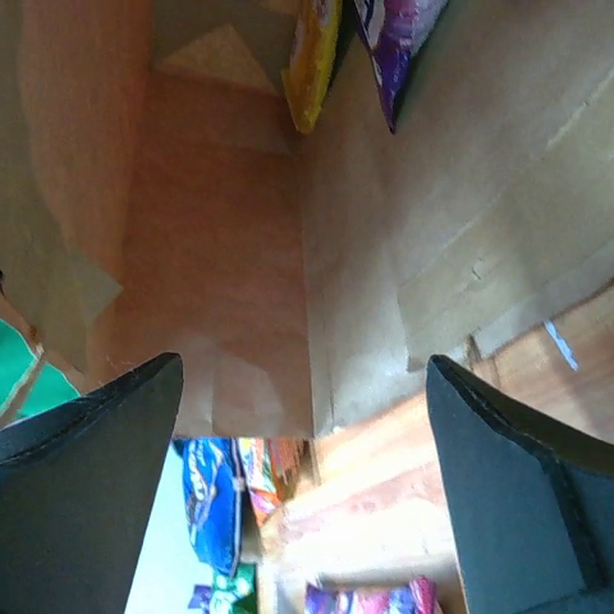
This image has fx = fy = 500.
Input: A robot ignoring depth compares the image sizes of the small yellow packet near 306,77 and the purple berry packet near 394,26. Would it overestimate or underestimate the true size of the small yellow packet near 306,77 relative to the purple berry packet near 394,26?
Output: underestimate
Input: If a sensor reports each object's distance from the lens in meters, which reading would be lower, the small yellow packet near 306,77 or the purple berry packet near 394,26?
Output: the purple berry packet
